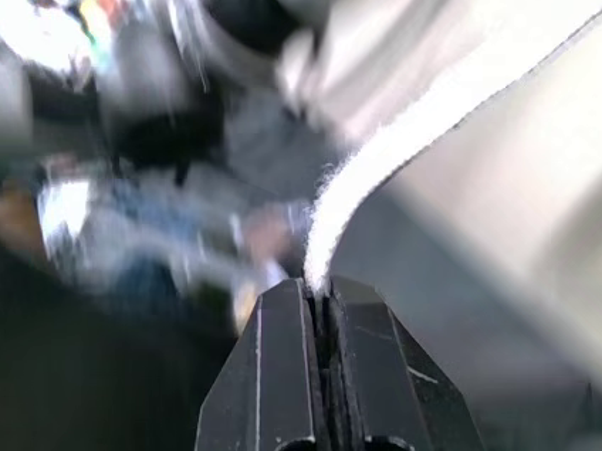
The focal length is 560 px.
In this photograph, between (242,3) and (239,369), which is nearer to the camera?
(239,369)

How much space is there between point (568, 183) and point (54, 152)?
25.6 cm

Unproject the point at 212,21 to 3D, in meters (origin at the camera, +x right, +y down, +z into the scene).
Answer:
(-0.043, -0.098, 0.272)

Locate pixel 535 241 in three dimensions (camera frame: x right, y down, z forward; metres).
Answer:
(0.087, 0.006, 0.208)

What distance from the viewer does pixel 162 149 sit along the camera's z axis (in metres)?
0.320

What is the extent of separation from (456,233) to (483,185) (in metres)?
0.023

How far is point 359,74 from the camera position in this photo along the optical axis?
0.339 metres

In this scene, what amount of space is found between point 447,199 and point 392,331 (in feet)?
0.618

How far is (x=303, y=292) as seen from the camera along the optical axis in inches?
3.34

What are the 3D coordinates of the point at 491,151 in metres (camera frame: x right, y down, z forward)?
(0.082, -0.032, 0.243)

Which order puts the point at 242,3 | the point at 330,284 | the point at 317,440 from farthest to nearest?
the point at 242,3 → the point at 330,284 → the point at 317,440

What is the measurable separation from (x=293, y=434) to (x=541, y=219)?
6.92 inches

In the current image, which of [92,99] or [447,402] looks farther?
[92,99]

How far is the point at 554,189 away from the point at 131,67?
0.701 feet

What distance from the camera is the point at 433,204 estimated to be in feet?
0.851

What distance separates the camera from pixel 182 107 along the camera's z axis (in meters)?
0.300

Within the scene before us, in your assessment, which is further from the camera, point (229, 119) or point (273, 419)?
point (229, 119)

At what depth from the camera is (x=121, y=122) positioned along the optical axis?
306 mm

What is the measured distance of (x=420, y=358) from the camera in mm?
71

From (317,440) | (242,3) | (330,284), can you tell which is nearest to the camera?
(317,440)

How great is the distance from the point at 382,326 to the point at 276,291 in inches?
0.72

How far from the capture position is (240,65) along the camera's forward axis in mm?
292

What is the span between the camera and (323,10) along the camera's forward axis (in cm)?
28.0
